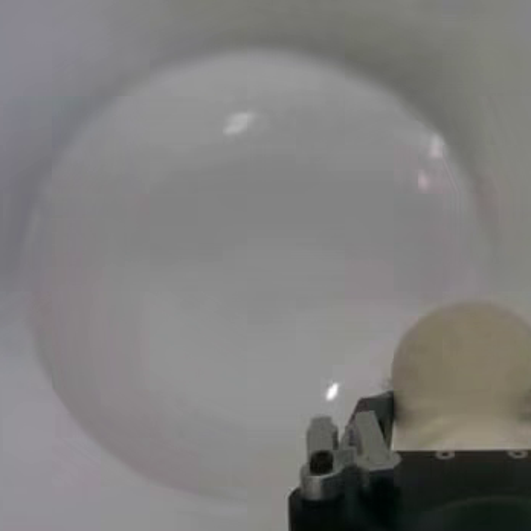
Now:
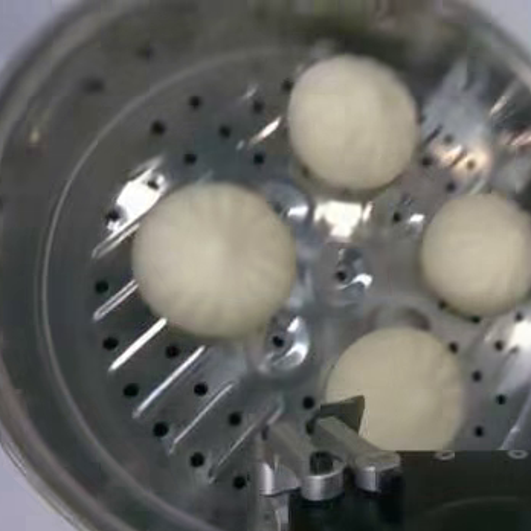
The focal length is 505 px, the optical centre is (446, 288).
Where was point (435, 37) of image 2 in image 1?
out of view
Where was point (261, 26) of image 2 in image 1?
out of view
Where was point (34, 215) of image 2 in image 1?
out of view
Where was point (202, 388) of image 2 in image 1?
out of view
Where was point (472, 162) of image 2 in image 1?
out of view
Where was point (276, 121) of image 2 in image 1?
out of view
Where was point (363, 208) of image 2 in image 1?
out of view
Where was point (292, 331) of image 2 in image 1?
out of view
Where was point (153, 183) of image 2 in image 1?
out of view
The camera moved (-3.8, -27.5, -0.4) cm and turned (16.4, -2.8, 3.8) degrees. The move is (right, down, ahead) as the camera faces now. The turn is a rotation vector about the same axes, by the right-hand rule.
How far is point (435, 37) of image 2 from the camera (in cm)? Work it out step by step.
Same point in image 1: out of view, so can't triangulate
Depth by eye ≈ 29.4 cm
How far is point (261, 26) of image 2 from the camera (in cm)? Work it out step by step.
Same point in image 1: out of view, so can't triangulate
Depth by eye ≈ 28.1 cm
